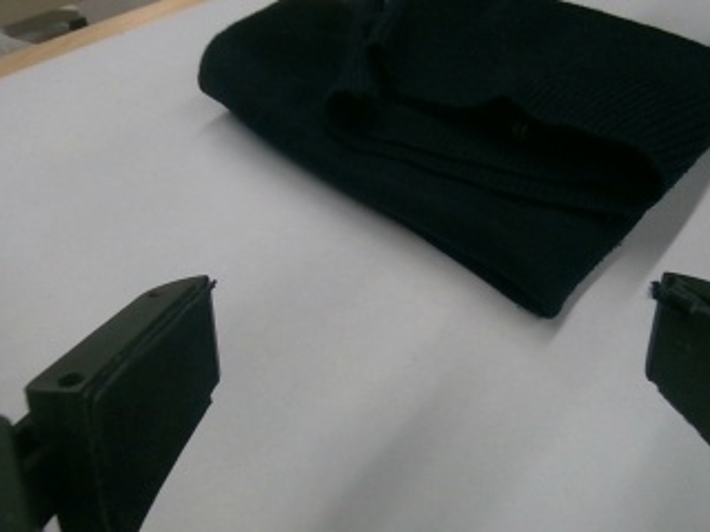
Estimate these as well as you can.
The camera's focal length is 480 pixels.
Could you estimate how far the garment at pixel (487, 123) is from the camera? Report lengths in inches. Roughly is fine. 9in.
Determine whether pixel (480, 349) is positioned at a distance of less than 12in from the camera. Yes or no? Yes.
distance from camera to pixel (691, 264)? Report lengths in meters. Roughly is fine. 0.20m.
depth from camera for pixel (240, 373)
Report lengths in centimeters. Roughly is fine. 19cm.
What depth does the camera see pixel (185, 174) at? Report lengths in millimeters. 268mm.
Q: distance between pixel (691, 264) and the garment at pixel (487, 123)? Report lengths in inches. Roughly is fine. 4in.
